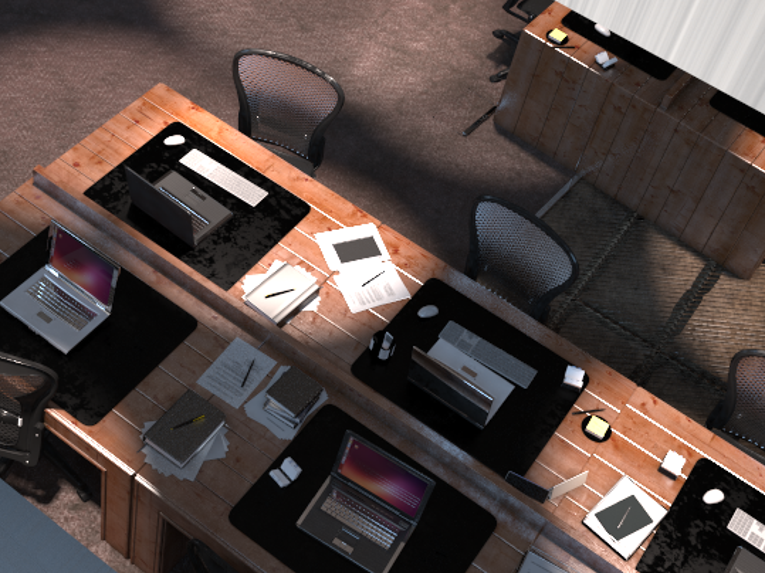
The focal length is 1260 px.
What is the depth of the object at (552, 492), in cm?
505.3
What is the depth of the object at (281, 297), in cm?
553.5
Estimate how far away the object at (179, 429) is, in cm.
496.7
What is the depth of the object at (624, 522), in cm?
503.3
